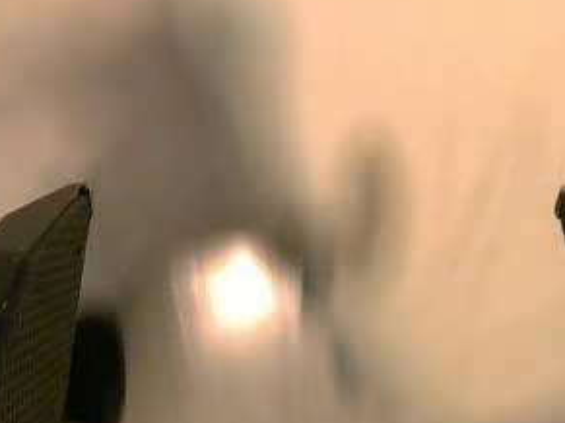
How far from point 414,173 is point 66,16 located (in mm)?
128

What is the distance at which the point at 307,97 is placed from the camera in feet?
0.704

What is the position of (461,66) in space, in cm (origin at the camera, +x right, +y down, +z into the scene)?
(4.8, -4.0, 21.3)

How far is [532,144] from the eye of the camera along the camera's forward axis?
218 millimetres

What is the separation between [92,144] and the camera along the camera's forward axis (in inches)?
9.99

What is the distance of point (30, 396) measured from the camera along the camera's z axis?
0.084 meters

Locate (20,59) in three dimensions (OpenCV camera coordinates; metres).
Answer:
(-0.087, -0.051, 0.253)

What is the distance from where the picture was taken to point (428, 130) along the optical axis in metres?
0.214

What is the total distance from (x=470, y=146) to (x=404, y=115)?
0.020 m

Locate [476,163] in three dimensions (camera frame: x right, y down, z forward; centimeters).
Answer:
(5.3, -1.3, 21.7)

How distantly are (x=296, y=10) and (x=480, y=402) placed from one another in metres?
0.137

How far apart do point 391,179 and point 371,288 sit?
3.3cm

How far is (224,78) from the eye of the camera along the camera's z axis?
238 mm

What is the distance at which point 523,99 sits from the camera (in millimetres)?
215

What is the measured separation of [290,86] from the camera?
216 millimetres

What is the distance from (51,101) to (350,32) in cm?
10.4

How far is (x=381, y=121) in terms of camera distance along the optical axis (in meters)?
0.213

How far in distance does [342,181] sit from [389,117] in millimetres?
22
